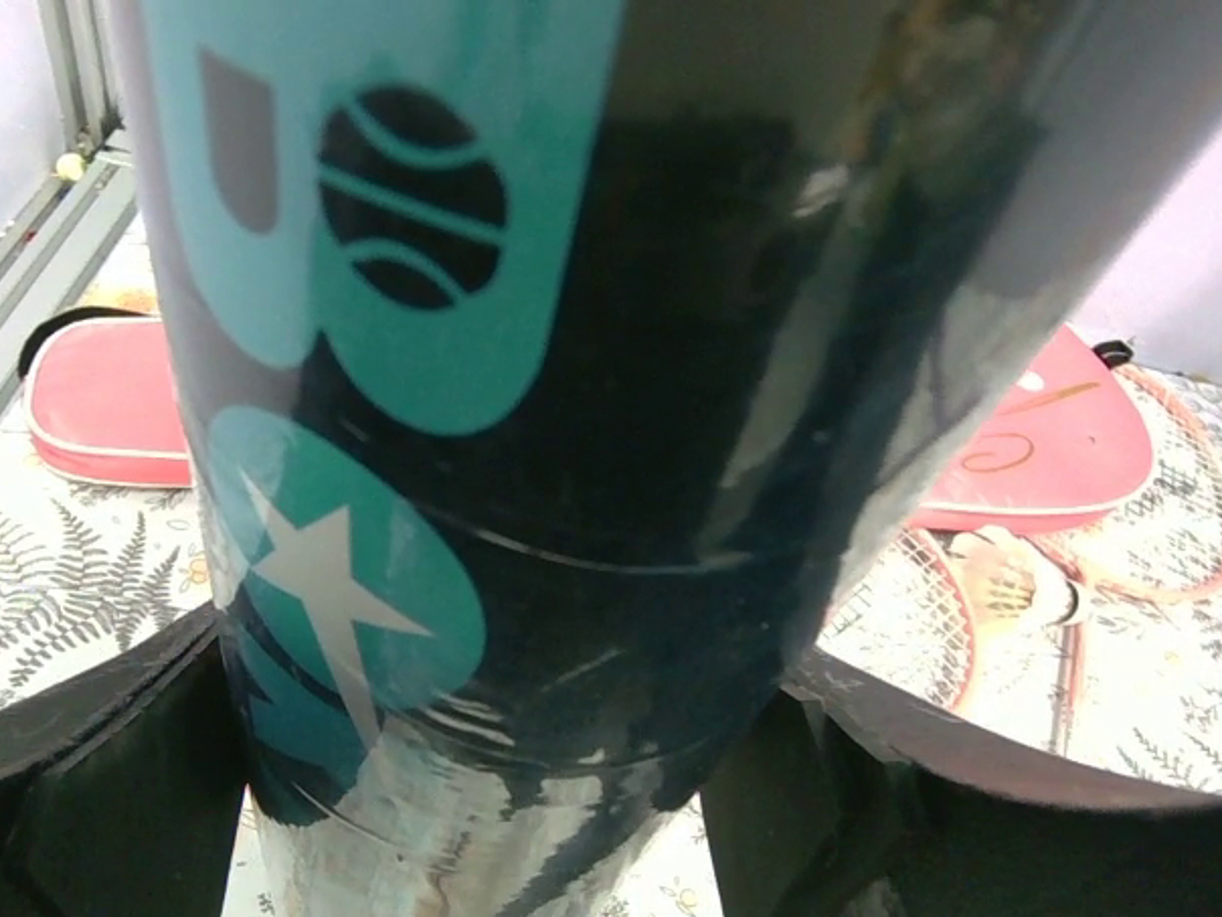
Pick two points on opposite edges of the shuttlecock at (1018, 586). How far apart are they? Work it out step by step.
Real size ≈ 6.0 cm
Opposite edges: (1008, 531), (1027, 630)
Size in pixels = √((1027 - 1008)² + (630 - 531)²) = 101 px
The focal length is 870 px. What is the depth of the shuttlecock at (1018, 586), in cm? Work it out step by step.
Distance = focal length · real size / size in pixels = 870 · 6.0 / 101 = 51.7 cm
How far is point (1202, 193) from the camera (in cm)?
59.1
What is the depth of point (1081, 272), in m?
0.058
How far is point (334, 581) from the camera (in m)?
0.077
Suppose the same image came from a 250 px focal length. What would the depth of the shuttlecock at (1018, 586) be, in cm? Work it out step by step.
Distance = focal length · real size / size in pixels = 250 · 6.0 / 101 = 14.9 cm
